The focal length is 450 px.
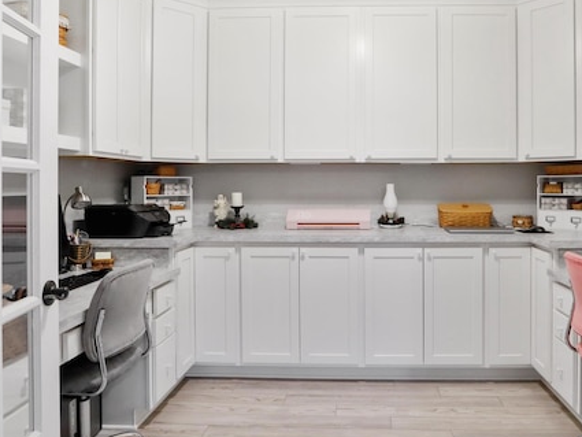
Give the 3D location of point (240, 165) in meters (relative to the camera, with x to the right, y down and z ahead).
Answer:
(-0.38, -0.42, 3.57)

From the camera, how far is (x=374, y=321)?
2867mm

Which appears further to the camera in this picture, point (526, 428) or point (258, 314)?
point (258, 314)

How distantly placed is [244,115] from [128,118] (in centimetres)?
77

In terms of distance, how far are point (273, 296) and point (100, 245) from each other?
1.04 metres

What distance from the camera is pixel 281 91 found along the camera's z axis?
315 cm

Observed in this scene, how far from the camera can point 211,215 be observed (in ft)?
11.9

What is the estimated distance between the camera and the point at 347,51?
3052mm

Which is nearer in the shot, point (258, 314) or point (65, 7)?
point (65, 7)

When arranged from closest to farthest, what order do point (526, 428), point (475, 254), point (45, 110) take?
point (45, 110) < point (526, 428) < point (475, 254)

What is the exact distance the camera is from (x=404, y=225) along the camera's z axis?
3340 mm

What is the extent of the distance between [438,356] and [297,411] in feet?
3.09

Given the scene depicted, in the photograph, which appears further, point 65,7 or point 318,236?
point 318,236

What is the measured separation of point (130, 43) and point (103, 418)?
208 centimetres

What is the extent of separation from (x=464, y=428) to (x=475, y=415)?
161 millimetres

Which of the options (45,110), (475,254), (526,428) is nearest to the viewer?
(45,110)

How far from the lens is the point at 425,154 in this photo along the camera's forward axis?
3027 millimetres

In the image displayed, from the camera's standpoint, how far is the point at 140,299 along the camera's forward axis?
2.10 m

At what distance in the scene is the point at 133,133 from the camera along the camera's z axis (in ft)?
9.32

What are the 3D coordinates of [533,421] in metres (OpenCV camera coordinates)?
(1.28, 1.07, 2.32)

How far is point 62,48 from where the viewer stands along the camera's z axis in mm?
2278

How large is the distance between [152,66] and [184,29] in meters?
0.36

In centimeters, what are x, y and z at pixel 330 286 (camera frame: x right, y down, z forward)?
(26, 43, 289)
